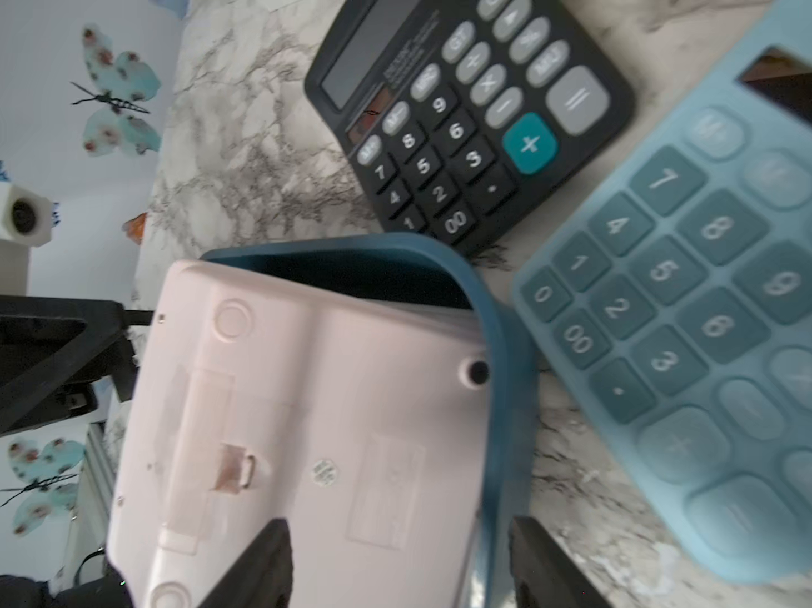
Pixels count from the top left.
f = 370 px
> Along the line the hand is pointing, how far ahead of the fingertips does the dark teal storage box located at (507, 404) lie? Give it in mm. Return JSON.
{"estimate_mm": 21}
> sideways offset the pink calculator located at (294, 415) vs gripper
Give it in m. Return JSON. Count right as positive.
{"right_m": -0.033}
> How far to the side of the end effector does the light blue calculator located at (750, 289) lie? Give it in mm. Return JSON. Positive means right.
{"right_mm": 102}
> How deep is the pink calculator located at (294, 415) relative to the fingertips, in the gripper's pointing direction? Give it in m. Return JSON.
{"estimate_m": 0.036}
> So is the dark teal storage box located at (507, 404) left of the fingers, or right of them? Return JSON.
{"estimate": "right"}
